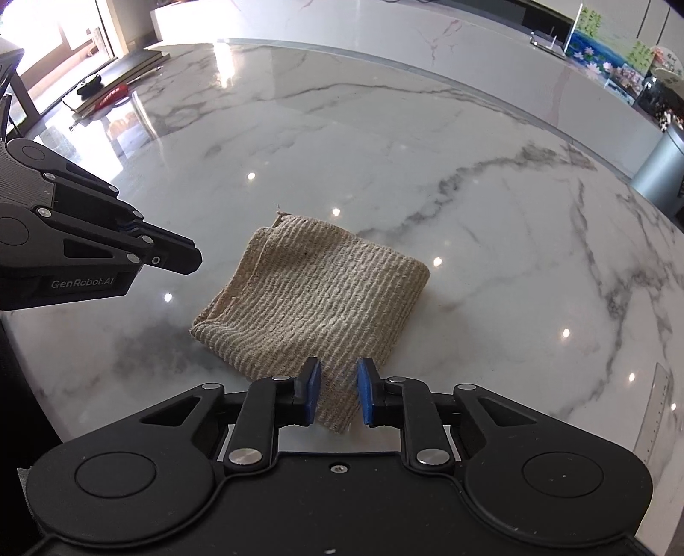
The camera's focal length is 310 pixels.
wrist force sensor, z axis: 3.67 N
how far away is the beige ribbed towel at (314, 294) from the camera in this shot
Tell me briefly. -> Somewhere near 17.9 centimetres.
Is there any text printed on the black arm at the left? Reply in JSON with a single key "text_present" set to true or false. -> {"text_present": true}
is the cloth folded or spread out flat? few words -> folded up
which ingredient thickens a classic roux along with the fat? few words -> wheat flour
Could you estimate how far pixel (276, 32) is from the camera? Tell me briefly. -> Around 130.1 centimetres.
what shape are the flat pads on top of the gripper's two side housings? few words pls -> round discs
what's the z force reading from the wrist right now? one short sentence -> The wrist z force reads 3.67 N.
